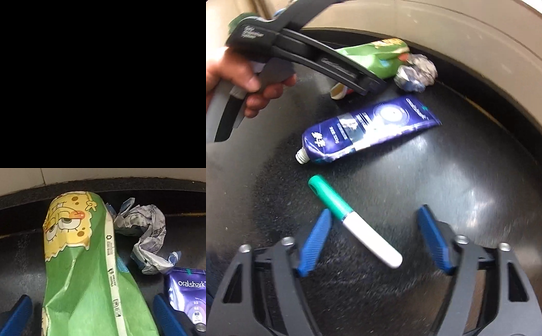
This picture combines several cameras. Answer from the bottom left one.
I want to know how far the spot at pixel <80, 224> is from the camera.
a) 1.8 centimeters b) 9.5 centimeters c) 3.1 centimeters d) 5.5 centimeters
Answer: b
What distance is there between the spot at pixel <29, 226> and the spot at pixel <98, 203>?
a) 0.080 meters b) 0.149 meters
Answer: a
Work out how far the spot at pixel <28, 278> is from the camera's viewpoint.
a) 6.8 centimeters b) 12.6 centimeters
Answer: b
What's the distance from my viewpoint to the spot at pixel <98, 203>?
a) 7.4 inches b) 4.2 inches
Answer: b
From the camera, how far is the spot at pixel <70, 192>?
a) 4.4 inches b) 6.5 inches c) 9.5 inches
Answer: a
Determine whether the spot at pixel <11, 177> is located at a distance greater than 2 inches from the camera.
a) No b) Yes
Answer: b
